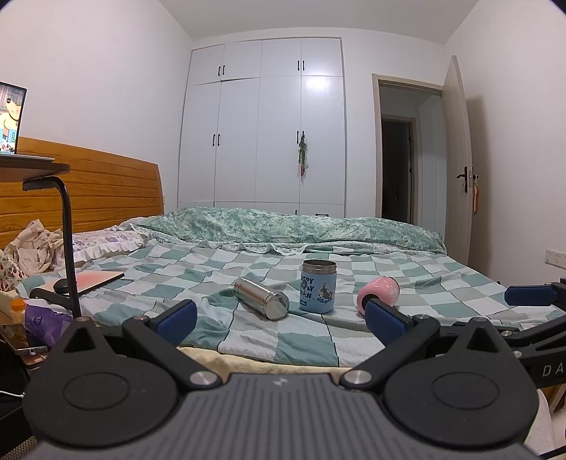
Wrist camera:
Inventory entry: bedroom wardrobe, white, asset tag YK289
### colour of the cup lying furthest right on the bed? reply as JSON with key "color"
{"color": "pink"}

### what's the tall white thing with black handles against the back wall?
It's a built-in wardrobe.

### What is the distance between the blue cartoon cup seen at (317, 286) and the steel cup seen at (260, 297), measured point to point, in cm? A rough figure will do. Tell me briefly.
Best guess: 12 centimetres.

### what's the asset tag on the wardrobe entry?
YK289

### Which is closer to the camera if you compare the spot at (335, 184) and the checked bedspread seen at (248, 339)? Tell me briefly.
It's the checked bedspread seen at (248, 339).

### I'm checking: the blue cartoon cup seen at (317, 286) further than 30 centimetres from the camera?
Yes

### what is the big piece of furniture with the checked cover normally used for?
It's a bed, used for sleeping on.

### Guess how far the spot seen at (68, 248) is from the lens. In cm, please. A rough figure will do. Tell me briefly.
Maybe 32 centimetres.

